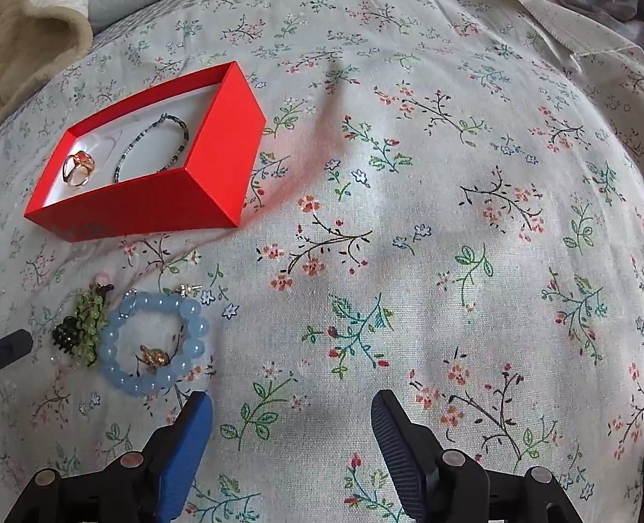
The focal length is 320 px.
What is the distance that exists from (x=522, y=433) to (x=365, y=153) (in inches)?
6.82

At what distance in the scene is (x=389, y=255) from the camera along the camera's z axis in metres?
0.163

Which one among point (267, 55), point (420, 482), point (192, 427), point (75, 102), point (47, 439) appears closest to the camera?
point (420, 482)

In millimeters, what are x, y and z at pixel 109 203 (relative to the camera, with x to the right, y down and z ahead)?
(-123, -40, 157)

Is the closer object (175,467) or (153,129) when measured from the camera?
(175,467)

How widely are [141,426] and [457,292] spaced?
18.2 cm

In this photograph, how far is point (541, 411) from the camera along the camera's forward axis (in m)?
0.115

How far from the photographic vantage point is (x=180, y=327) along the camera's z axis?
163mm

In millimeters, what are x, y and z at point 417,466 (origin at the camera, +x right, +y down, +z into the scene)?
(26, 51, 68)

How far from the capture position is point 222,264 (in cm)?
17.0

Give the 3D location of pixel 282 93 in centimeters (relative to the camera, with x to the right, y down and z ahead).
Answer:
(-2.8, -13.7, 23.2)

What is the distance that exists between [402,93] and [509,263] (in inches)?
5.75

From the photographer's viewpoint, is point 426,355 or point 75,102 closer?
point 426,355

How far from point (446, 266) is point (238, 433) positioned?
0.429ft

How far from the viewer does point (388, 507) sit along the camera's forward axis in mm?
106

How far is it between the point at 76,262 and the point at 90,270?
0.079ft

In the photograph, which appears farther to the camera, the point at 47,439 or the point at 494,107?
the point at 494,107

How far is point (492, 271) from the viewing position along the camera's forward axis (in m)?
0.150

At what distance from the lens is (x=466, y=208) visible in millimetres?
168

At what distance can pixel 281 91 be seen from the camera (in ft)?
0.766

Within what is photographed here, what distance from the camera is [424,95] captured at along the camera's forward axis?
21.2 cm

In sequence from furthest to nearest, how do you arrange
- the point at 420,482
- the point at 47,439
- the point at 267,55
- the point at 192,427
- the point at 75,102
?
the point at 75,102
the point at 267,55
the point at 47,439
the point at 192,427
the point at 420,482
